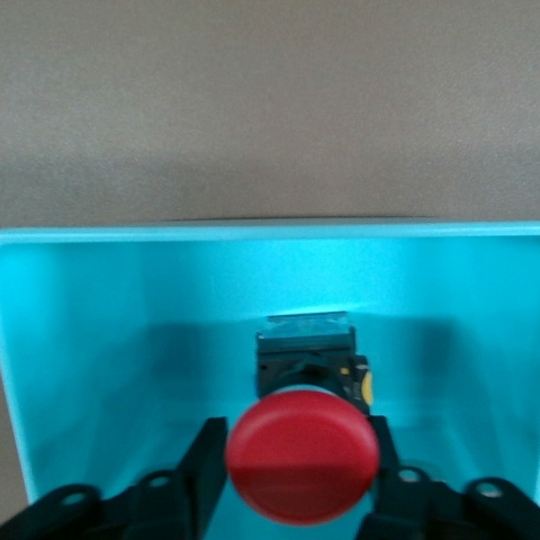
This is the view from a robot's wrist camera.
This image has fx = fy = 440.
the blue bin at (124, 326) / the red button at (302, 449) distance - 3.6 inches.
closer to viewer the blue bin at (124, 326) vs the red button at (302, 449) - The red button.
